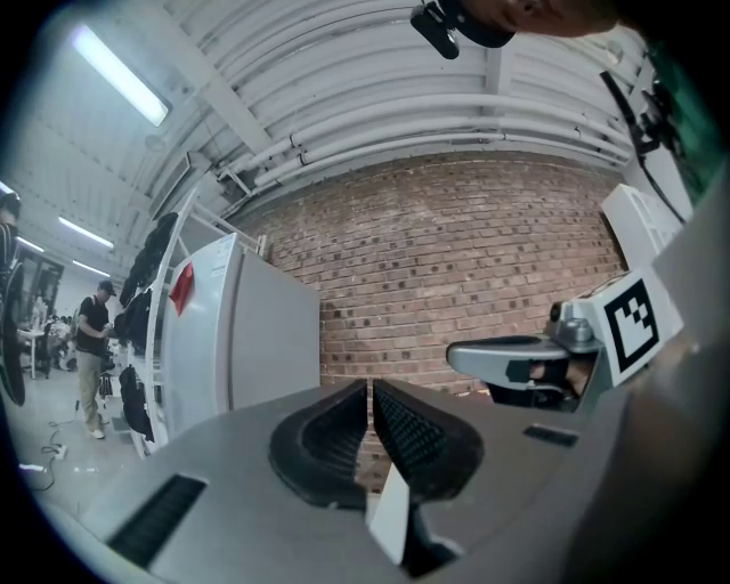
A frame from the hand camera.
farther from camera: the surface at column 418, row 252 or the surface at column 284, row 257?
surface at column 284, row 257
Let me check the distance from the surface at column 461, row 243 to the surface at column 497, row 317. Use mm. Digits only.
430
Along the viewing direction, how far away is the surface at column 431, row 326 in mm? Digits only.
785
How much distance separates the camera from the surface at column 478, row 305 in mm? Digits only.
750
